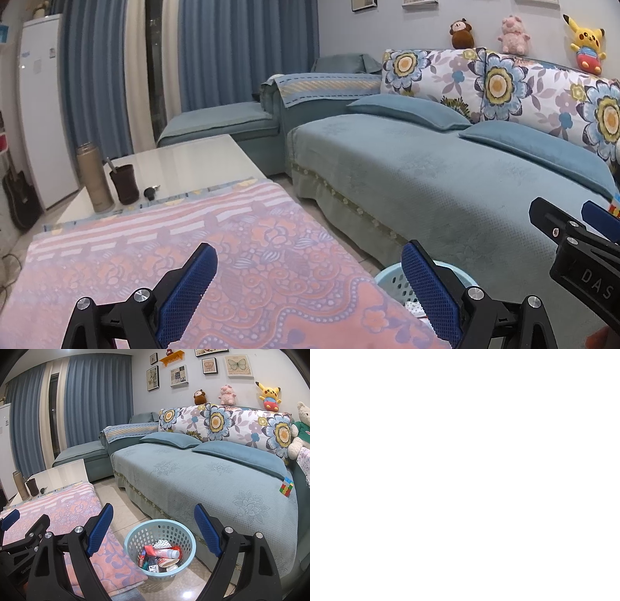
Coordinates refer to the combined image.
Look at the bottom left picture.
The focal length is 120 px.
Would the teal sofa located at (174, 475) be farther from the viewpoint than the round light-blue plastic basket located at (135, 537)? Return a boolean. True
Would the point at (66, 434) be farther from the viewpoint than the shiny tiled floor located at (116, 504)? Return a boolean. True
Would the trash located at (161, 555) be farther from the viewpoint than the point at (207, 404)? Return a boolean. False
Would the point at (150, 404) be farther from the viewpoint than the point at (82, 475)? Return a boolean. True
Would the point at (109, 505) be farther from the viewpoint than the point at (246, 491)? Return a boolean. False
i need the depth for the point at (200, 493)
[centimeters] 41.4
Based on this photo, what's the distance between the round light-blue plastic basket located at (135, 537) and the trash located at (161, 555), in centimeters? 15.0
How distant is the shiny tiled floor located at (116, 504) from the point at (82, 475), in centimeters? 45.6
